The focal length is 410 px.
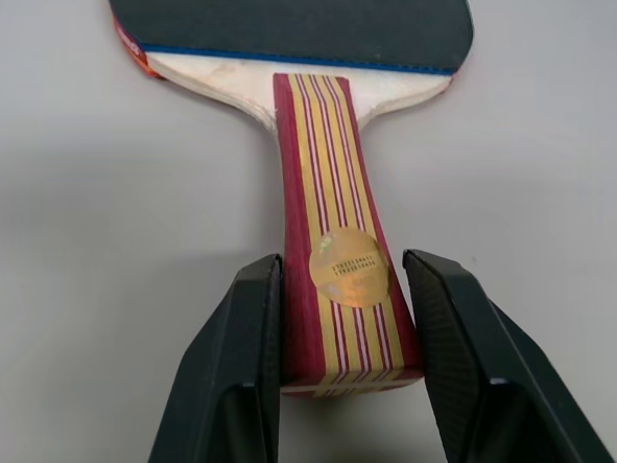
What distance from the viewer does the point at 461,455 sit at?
0.069 metres

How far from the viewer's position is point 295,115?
116 millimetres

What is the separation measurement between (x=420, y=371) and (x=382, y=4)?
5.86 inches

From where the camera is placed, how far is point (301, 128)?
112mm

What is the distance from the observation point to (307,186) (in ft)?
0.333

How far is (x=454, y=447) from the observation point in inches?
2.75

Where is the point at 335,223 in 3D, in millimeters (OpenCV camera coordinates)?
(6, -2, 96)

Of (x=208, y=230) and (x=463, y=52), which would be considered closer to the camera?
(x=208, y=230)

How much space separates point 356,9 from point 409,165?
0.228 feet

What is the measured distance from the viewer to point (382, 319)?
8.6cm

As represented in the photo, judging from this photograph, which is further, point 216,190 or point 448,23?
point 448,23

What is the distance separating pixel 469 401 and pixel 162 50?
135 mm

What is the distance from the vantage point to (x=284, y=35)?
14.6cm

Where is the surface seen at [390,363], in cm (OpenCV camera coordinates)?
(1.7, 2.7, 8.4)

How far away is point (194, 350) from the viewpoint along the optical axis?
66mm

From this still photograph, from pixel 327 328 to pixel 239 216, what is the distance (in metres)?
0.052

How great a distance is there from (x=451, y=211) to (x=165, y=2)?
0.410 feet

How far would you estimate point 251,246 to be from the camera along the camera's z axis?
0.393 ft

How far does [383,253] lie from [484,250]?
5.3 cm

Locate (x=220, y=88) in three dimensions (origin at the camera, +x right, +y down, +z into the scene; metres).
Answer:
(-0.029, -0.047, 0.134)
